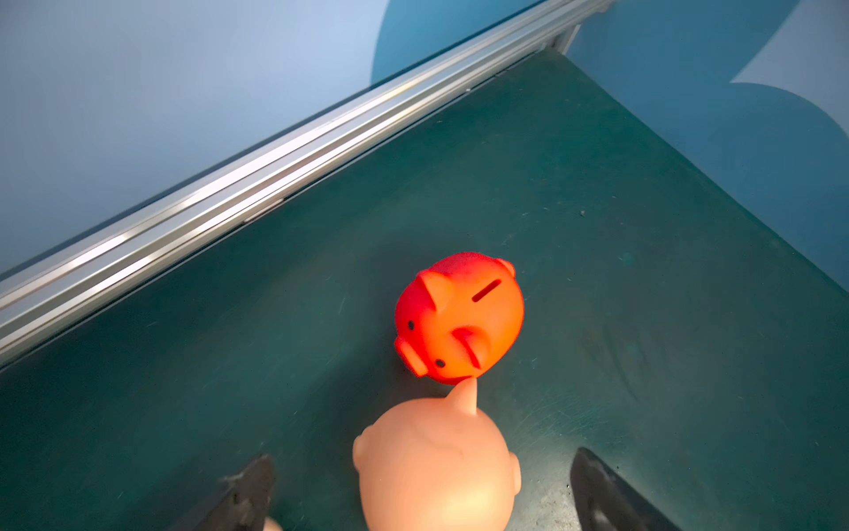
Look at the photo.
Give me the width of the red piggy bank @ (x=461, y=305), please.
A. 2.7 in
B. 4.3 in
B

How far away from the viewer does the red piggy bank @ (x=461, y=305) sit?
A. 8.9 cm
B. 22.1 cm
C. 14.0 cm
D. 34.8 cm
B

